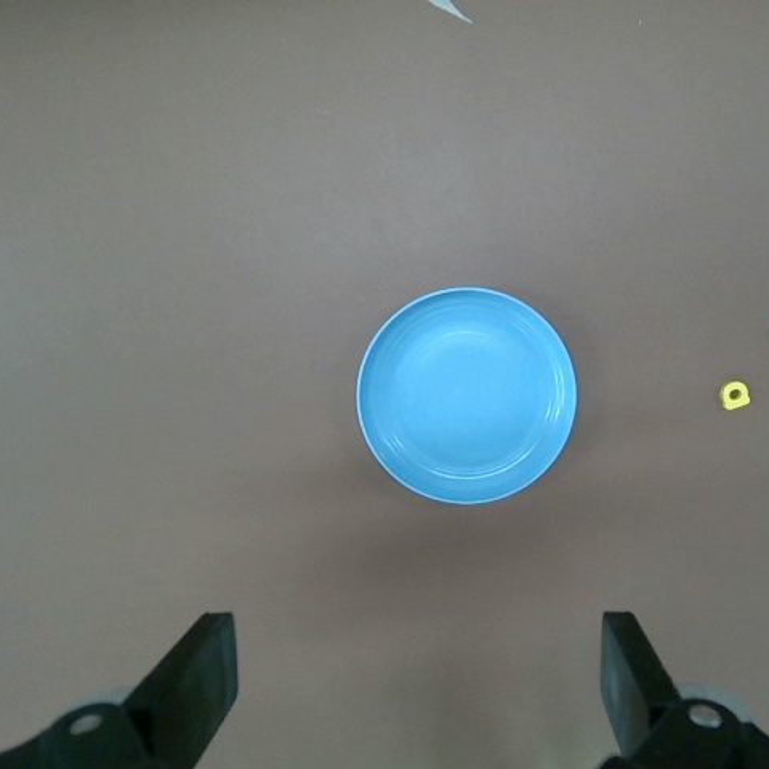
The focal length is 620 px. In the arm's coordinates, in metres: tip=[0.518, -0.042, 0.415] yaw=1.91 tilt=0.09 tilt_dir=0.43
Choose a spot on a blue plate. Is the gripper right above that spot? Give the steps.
Blue plate: pixel (467, 380)
Spot straight below the gripper: (444, 379)
Error right in the image ≈ 0.020 m
Error up in the image ≈ -0.001 m
Image right, in the arm's axes = (cos(yaw), sin(yaw)) = (cos(1.91), sin(1.91)) = (-0.333, 0.943)
Image up, in the arm's axes = (-sin(yaw), cos(yaw)) = (-0.943, -0.333)
Move = error right × image right + error up × image up = 0.020 × (-0.333, 0.943) + (-0.001) × (-0.943, -0.333) = (-0.006, 0.019) m
New position = tip + move = (0.518, -0.042) + (-0.006, 0.019) = (0.512, -0.023) m
Length of the move = √((-0.006)² + 0.019²) = 0.01992 m
Lined up (within 0.02 m)? 0.01992 < 0.02, so yes
